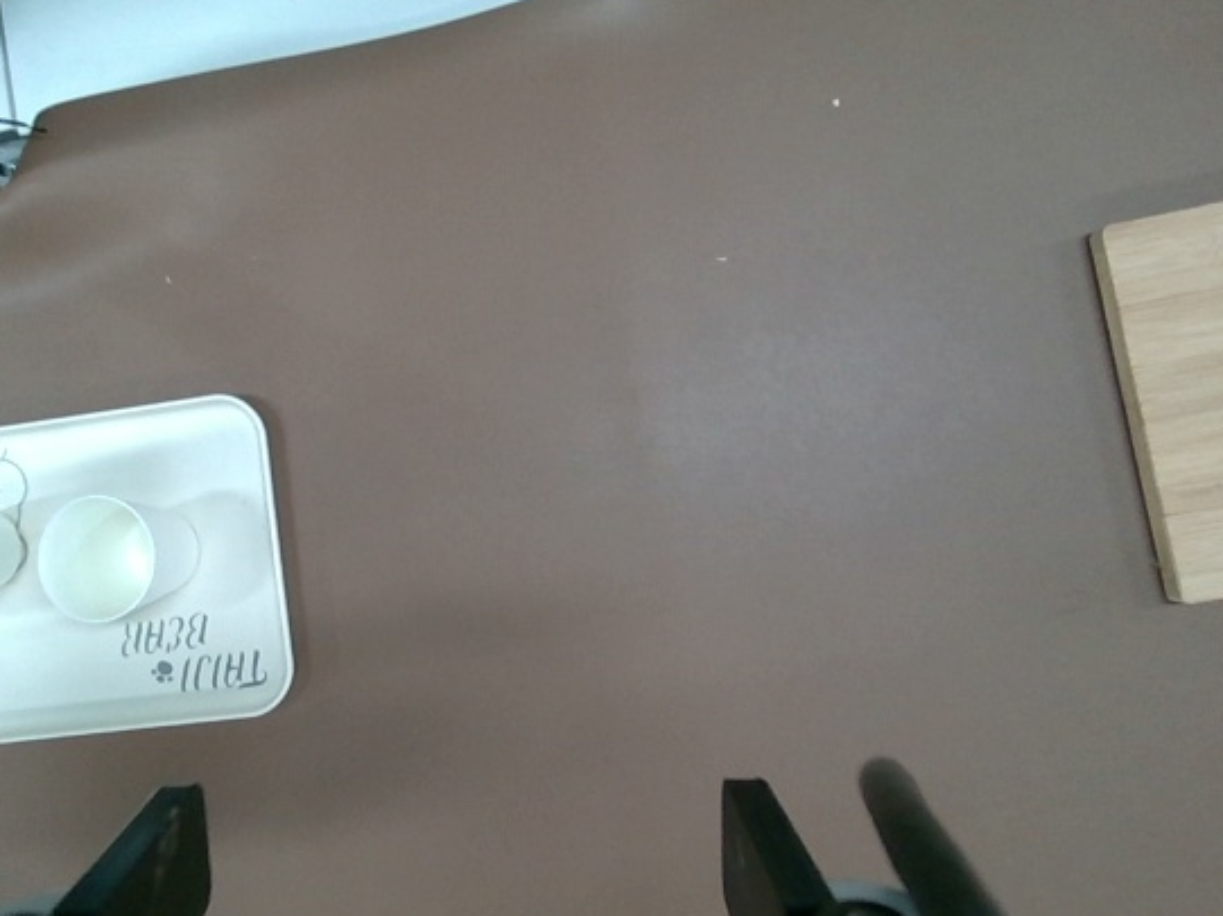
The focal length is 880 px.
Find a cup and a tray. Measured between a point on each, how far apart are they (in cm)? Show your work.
Cup: pixel (111, 552), depth ≈ 59.4 cm
Tray: pixel (1, 670), depth ≈ 61.7 cm
Gap across the image ≈ 12.5 cm
Depth gap = 61.7 - 59.4 = 2.3 cm
Straight-line distance = sqrt(gap across the image^2 + depth gap^2) = sqrt(12.5^2 + 2.3^2) = 12.7 cm
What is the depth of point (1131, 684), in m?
0.55
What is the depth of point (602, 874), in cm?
57.4
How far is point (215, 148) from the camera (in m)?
0.61
